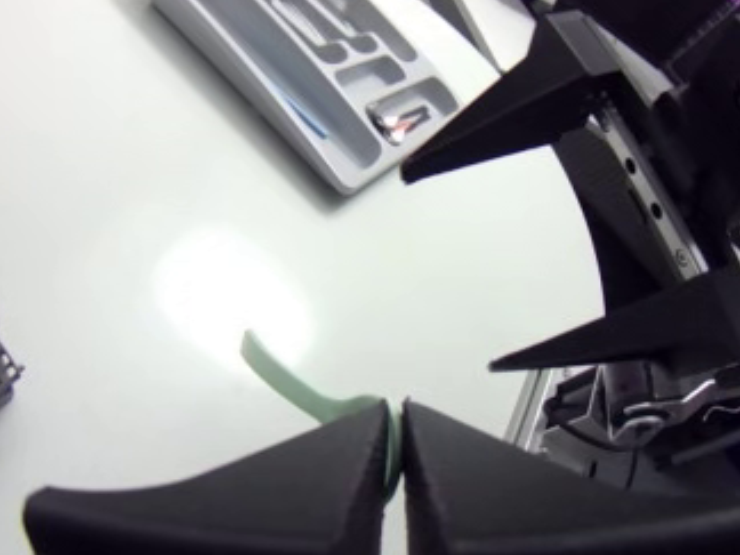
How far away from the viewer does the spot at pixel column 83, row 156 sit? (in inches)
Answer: 14.8 in
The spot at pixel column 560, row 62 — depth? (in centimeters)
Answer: 16.5 cm
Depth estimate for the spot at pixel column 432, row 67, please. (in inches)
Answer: 25.6 in
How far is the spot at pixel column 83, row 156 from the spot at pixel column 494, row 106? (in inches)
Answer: 13.8 in
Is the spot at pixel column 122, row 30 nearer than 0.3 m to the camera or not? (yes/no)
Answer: no
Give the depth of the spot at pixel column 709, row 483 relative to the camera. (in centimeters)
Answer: 186.8 cm
